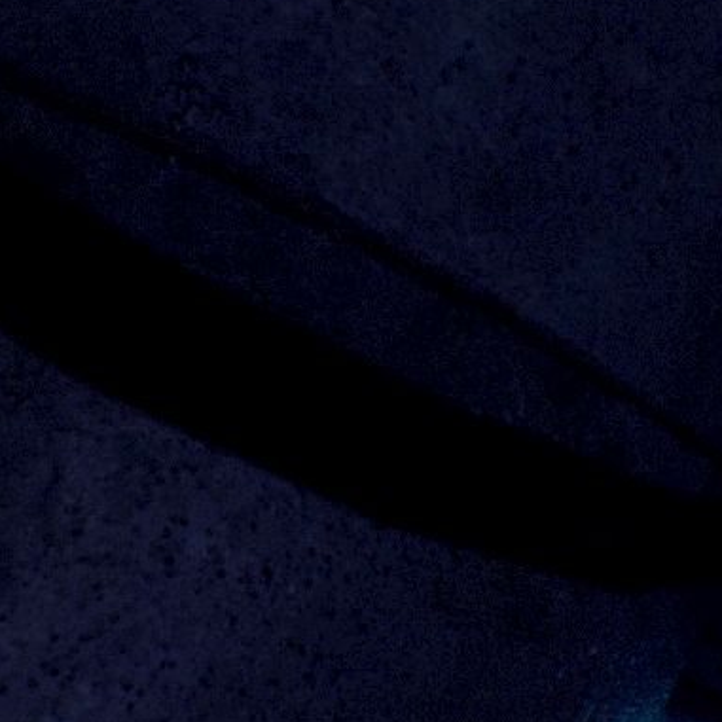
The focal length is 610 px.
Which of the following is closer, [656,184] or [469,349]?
[469,349]

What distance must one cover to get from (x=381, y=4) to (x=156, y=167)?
23 cm

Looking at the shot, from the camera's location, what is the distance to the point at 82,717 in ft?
1.66

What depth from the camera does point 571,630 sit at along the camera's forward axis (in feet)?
2.40

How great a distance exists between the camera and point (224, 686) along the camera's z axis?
0.55 m

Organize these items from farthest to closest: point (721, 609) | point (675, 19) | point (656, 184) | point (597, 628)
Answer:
point (721, 609) > point (597, 628) > point (656, 184) > point (675, 19)

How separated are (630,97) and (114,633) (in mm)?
666

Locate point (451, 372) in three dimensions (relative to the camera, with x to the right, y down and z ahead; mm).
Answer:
(82, 11, 593)

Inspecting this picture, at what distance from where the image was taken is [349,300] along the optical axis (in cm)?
56

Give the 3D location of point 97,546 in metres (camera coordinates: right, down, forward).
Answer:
(-0.23, 0.16, 0.50)

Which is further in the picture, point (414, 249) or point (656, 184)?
point (656, 184)

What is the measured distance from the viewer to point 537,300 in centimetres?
62

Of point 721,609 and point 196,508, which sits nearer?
point 196,508

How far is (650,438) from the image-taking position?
28.8 inches

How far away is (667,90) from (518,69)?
15cm

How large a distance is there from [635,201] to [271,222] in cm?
35

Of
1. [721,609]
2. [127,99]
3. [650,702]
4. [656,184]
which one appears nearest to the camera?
[127,99]

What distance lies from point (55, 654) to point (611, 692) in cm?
69

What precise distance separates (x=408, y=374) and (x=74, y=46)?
1.35 feet

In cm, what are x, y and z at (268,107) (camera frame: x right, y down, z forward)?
(-8, -22, 51)

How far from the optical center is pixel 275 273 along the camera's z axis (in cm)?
53

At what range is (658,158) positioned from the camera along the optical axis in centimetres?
62

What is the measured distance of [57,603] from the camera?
495 mm
